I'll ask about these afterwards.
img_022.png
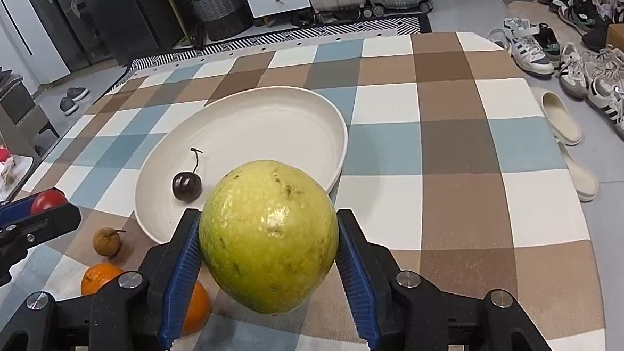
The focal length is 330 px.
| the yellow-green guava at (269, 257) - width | 48mm |
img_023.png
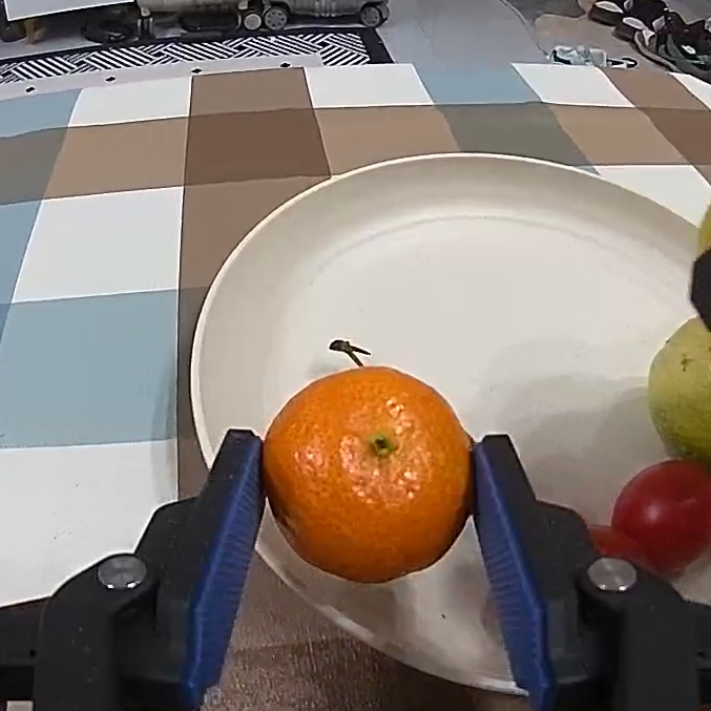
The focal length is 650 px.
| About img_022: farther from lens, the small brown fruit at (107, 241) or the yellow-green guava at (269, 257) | the small brown fruit |
